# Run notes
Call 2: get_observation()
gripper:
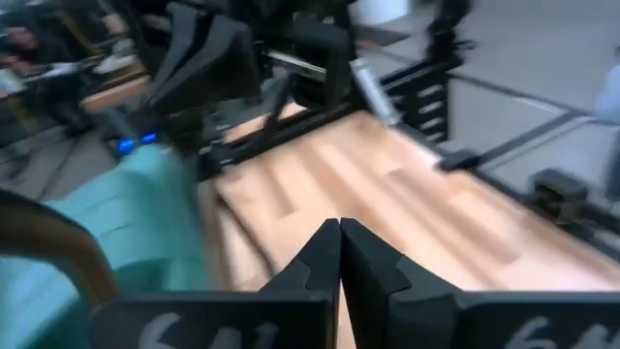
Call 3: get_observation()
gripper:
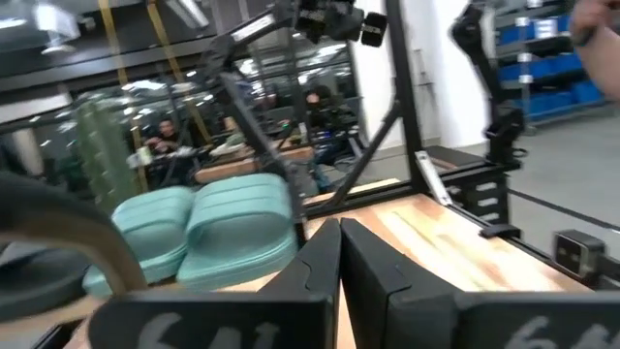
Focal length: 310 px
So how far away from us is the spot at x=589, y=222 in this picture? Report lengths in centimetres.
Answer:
217.8
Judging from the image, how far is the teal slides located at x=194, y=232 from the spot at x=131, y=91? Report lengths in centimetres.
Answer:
489.2
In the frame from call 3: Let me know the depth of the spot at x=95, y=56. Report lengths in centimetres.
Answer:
424.7
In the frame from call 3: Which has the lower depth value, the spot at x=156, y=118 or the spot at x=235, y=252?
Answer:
spot at x=235, y=252
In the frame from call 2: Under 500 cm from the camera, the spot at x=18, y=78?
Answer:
Yes.
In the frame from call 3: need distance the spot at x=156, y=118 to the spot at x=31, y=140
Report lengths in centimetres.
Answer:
179.3
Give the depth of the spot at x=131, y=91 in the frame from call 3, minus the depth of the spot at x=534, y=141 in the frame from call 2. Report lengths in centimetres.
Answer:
250.1
